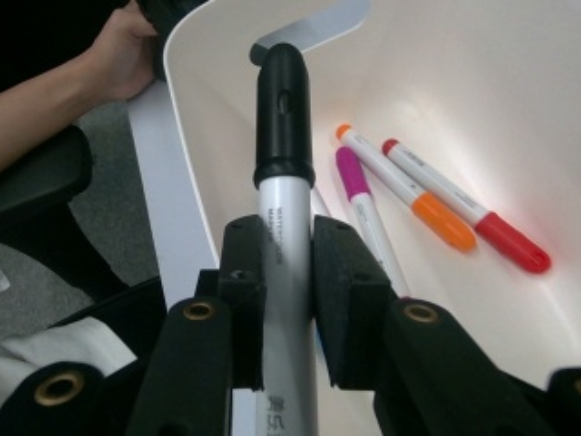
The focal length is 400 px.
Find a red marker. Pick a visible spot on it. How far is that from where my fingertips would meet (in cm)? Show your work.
Where the fingertips would meet: at (277, 241), depth ≈ 11.2 cm
Red marker: at (512, 244), depth ≈ 24.8 cm
Ahead = object depth − fingertip depth = 24.8 − 11.2 = 13.6 cm
Right of the fingertips ≈ 16.0 cm
Down from the fingertips ≈ 1.0 cm
Total distance = √(ahead² + right² + down²) = √(13.6² + 16.0² + 1.0²) = 21.0 cm
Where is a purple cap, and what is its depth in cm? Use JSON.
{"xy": [349, 168], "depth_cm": 30.1}
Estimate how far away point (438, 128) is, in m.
0.306
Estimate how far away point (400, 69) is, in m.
0.300
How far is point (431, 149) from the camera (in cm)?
30.3
